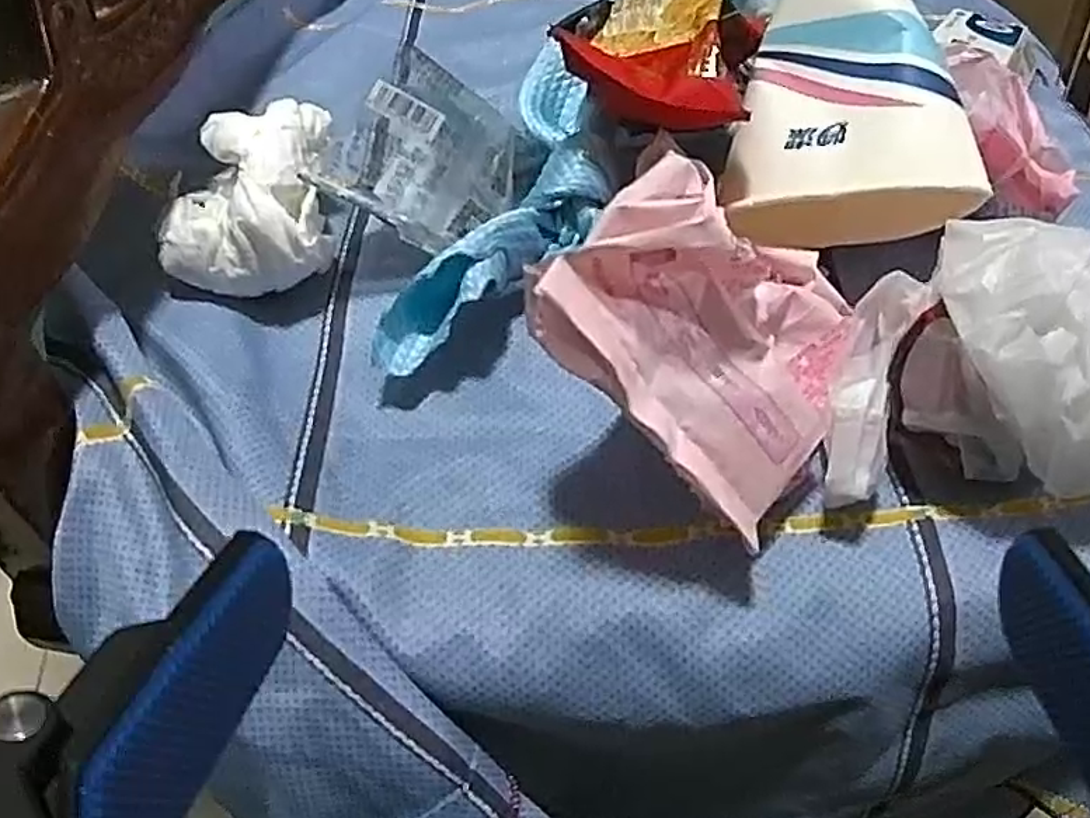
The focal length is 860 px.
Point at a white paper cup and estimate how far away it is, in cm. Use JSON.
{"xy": [850, 124], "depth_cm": 25.5}
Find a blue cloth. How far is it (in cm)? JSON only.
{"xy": [619, 598], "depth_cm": 19.9}
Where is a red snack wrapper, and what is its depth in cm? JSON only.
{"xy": [661, 51], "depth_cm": 27.6}
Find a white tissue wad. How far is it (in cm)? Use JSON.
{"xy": [254, 215], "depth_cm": 24.5}
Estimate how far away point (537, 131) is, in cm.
29.8
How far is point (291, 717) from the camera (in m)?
0.172
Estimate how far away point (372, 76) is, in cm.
37.6
